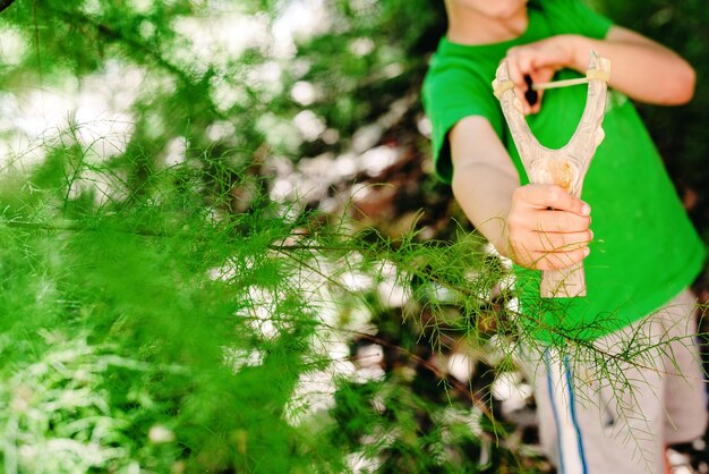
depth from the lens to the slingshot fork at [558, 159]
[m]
0.787 m
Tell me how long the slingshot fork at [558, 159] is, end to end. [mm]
195 mm
